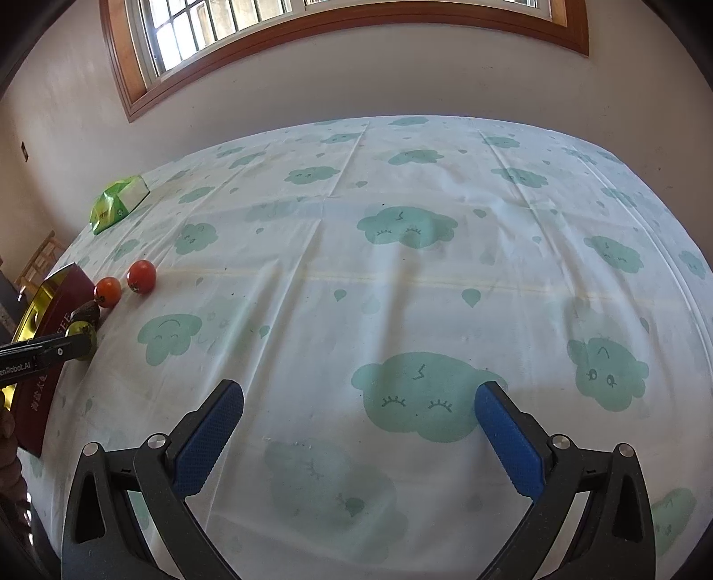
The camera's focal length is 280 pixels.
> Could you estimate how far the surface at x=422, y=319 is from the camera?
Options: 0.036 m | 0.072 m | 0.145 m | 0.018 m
0.145 m
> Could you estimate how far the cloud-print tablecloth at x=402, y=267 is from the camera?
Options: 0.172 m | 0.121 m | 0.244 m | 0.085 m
0.172 m
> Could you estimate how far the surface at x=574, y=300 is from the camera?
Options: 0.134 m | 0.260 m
0.134 m
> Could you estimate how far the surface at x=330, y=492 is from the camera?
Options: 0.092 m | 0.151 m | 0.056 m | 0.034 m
0.092 m
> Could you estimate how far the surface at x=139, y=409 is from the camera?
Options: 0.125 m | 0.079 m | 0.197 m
0.125 m
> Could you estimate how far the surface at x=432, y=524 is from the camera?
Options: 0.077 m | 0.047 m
0.077 m
